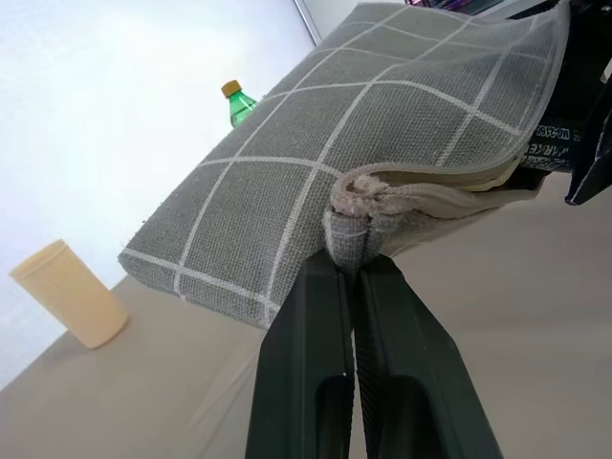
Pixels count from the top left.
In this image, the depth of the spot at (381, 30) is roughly 7.3 inches.
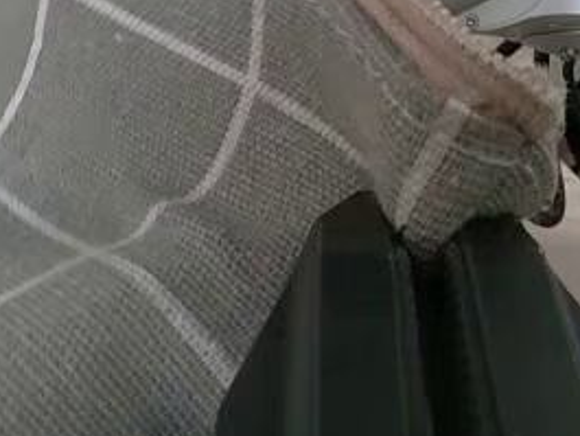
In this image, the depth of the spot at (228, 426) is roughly 2.6 inches.
